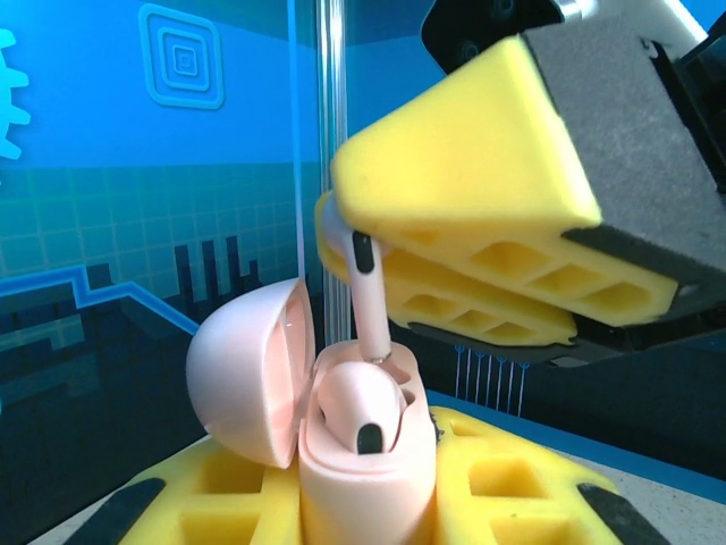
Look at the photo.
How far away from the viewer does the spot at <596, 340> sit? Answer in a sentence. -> The estimated depth of the spot at <596, 340> from the camera is 100 mm.
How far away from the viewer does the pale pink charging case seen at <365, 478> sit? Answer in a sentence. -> The estimated depth of the pale pink charging case seen at <365, 478> from the camera is 55 mm.
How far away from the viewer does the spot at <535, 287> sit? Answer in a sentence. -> The estimated depth of the spot at <535, 287> from the camera is 78 mm.
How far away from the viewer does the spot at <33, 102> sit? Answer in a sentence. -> The estimated depth of the spot at <33, 102> from the camera is 445 mm.
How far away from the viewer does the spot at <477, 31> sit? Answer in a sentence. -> The estimated depth of the spot at <477, 31> from the camera is 141 mm.
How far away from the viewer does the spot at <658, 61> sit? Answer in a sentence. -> The estimated depth of the spot at <658, 61> from the camera is 94 mm.
